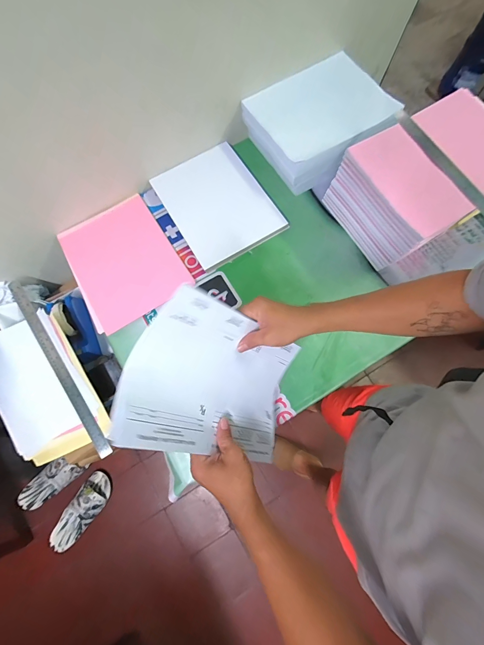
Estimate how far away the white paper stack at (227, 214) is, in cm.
68.0
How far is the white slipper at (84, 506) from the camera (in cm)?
111.8
